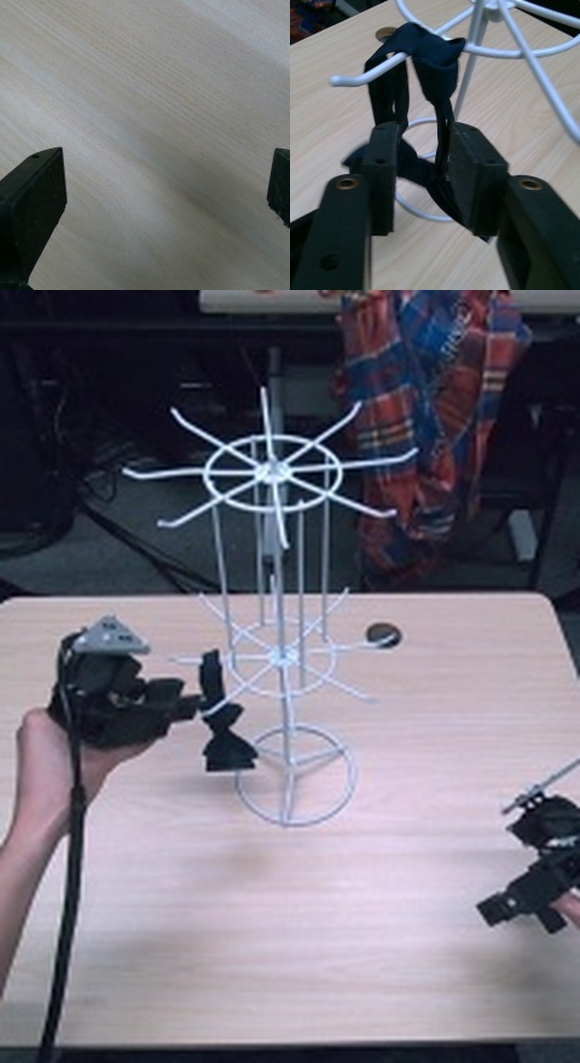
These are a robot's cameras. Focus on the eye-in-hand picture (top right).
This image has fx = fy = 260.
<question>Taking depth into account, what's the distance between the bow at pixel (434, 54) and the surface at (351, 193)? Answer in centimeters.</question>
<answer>8.6 centimeters.</answer>
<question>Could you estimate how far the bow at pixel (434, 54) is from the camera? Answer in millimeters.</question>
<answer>129 millimeters.</answer>
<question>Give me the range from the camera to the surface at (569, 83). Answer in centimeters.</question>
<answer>43.3 centimeters.</answer>
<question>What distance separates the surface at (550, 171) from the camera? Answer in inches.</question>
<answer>13.2 inches.</answer>
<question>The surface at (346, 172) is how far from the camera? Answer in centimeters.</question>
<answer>29.2 centimeters.</answer>
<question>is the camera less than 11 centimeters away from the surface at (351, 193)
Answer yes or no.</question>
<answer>Yes.</answer>
